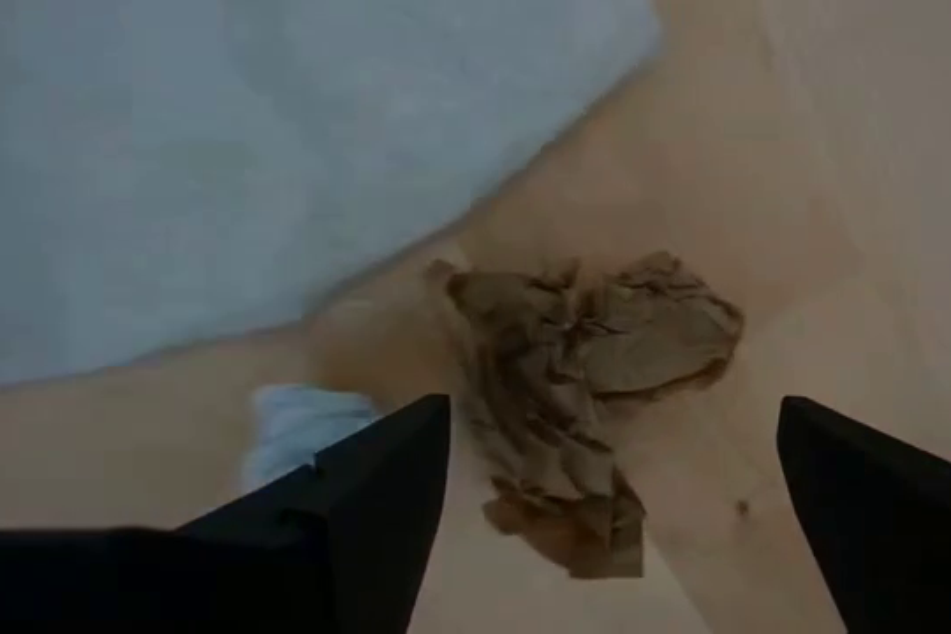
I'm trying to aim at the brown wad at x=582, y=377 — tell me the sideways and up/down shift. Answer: left: 0.6 cm / up: 0.1 cm
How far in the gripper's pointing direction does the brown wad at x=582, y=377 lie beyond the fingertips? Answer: 1.4 cm
